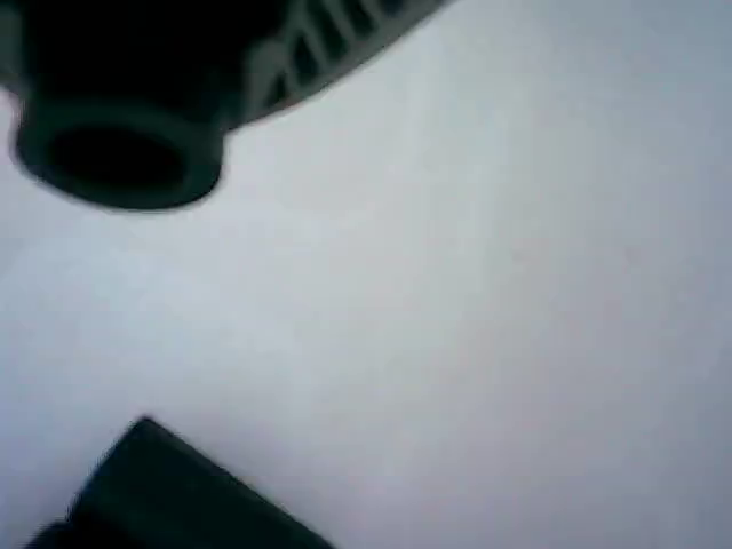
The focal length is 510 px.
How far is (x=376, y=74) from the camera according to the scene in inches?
7.25

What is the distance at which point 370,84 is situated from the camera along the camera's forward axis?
0.18 m

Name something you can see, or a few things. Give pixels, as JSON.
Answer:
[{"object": "black sleeve", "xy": [114, 149]}]

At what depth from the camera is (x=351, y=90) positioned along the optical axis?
0.18m
